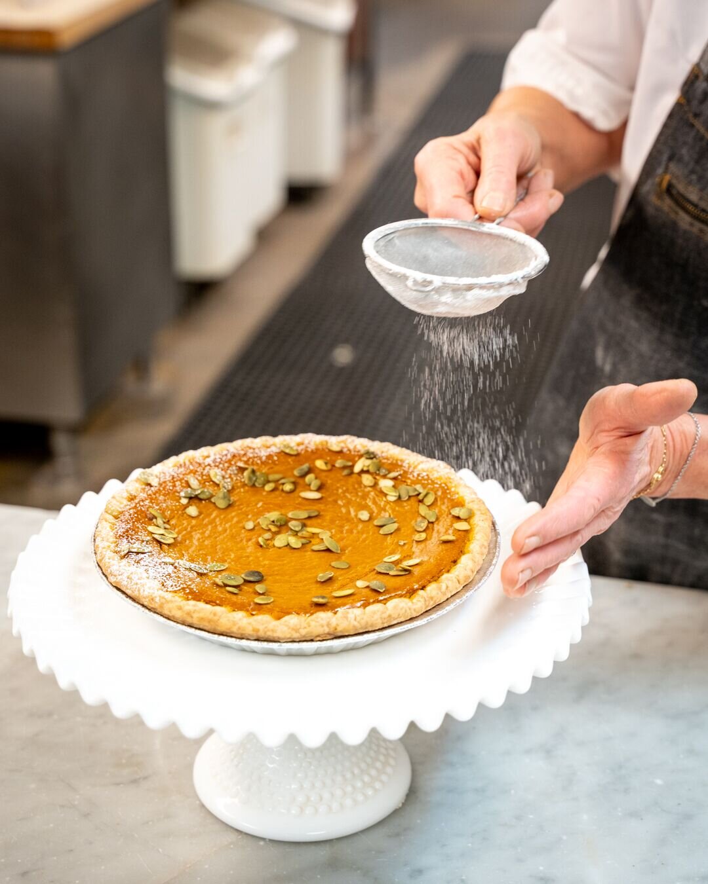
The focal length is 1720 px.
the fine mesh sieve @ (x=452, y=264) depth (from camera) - 1117 mm.
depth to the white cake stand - 925 mm.
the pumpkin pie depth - 1040 mm.
